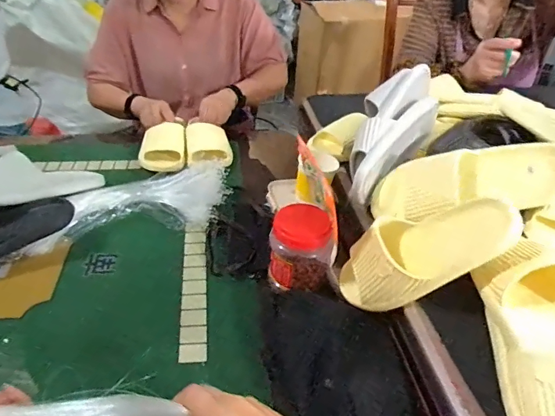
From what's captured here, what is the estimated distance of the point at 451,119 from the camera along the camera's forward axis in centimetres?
82.0

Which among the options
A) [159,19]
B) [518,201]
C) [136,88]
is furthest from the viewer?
[136,88]

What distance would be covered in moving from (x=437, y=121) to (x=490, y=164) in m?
0.222

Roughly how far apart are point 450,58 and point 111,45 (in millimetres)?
890

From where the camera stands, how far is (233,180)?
862 millimetres

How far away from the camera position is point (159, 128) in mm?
955

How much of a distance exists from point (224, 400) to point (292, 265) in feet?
0.959

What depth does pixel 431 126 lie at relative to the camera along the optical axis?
2.597ft

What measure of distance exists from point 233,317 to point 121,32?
30.95 inches

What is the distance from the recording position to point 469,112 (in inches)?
32.65

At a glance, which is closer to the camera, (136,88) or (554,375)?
(554,375)

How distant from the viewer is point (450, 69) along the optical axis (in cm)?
103.6

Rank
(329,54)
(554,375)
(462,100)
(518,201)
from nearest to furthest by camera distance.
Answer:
(554,375), (518,201), (462,100), (329,54)

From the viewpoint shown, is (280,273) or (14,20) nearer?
(280,273)

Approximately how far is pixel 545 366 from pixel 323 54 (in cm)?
207.9

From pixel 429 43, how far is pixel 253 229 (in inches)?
31.33

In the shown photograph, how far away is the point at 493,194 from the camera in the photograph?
0.621 m

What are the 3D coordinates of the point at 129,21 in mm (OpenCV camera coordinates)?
(-368, -461, 1029)

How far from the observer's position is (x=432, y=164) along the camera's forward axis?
0.622 metres

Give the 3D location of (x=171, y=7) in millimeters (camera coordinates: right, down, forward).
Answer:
(-264, -500, 1040)

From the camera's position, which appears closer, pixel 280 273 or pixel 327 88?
pixel 280 273

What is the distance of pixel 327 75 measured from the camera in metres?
2.350

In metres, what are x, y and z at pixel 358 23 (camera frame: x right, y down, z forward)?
(0.428, -0.978, 2.275)
